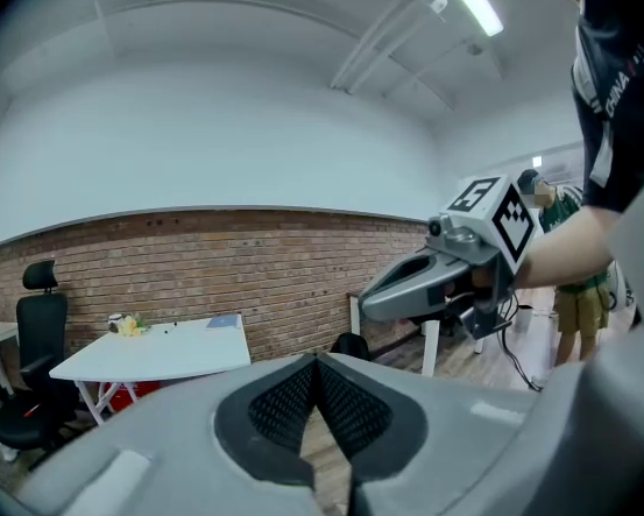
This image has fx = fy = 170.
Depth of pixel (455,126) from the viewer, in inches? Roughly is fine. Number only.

78

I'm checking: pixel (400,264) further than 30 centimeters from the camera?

Nope

